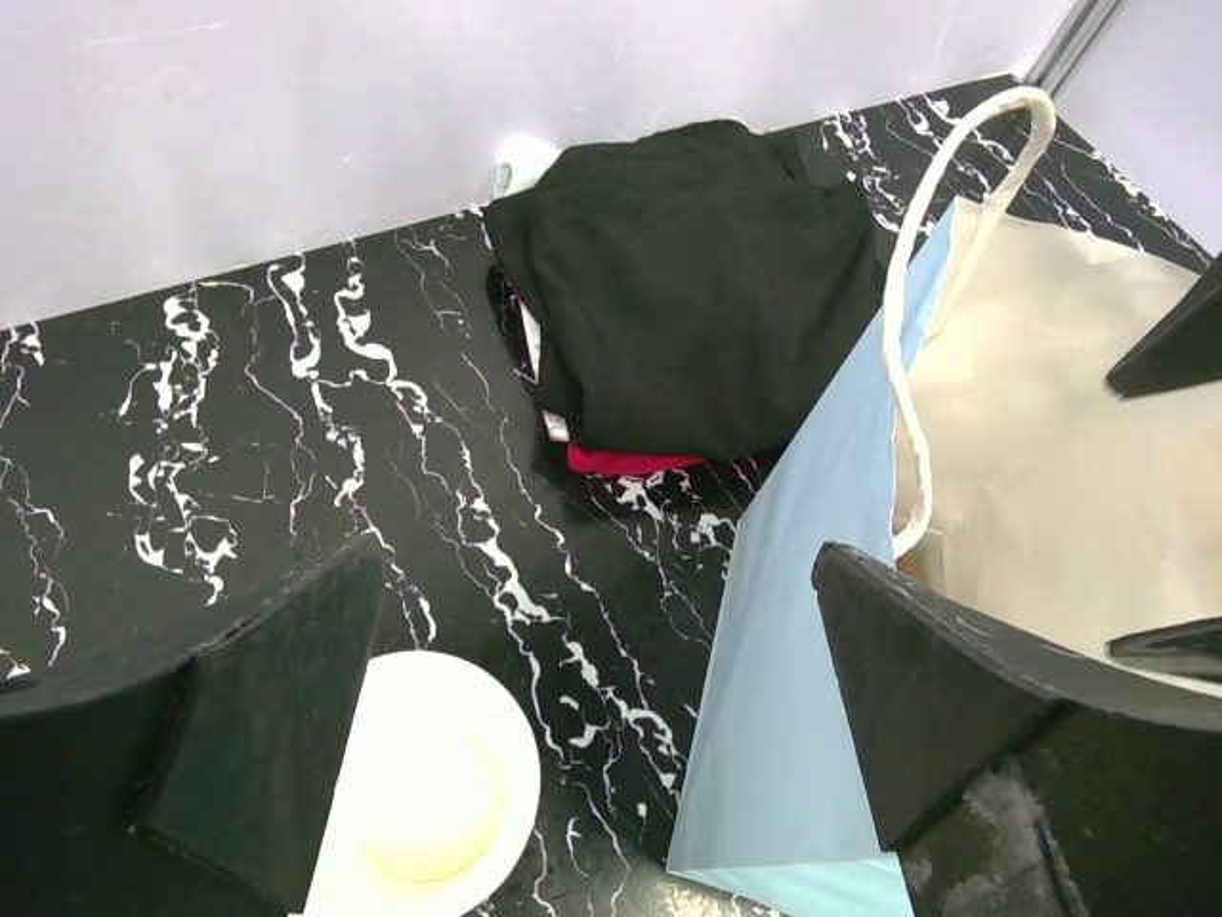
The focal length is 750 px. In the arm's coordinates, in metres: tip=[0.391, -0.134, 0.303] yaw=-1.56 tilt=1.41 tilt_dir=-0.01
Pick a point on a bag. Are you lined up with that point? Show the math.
Bag: at (774, 830)
Where the gripper would land if it went straight down: (544, 780)
Offset right in the image ≈ 0.071 m
Offset up in the image ≈ -0.038 m
Image right, in the arm's axes = (cos(yaw), sin(yaw)) = (cos(-1.56), sin(-1.56)) = (0.011, -1.000)
Image up, in the arm's axes = (-sin(yaw), cos(yaw)) = (1.000, 0.011)
Move = offset right × image right + offset up × image up = 0.071 × (0.011, -1.000) + (-0.038) × (1.000, 0.011) = (-0.037, -0.071) m
New position = tip + move = (0.391, -0.134) + (-0.037, -0.071) = (0.354, -0.205) m
Distance to move = √((-0.037)² + (-0.071)²) = 0.080 m
Lined up (within 0.02 m)? 0.080 ≥ 0.02, so no
